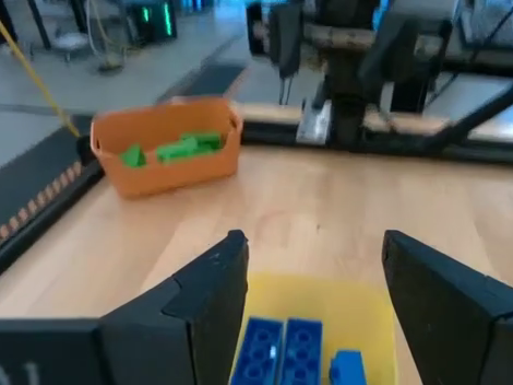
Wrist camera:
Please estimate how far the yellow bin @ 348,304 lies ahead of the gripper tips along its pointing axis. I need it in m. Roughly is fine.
Around 0.16 m forward.
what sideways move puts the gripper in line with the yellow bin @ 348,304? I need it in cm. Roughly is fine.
Something like 5 cm to the right.
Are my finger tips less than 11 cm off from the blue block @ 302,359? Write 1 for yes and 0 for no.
0
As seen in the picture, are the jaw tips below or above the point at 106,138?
In the picture, the jaw tips are below the point at 106,138.
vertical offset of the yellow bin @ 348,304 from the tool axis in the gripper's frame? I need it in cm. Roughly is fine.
In the gripper frame, the vertical correction needed to align with the yellow bin @ 348,304 is 14 cm down.
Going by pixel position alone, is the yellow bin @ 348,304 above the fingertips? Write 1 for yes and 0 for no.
0.
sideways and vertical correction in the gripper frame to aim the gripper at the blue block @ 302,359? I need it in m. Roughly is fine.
You'd move 0.01 m to the right and 0.17 m down.
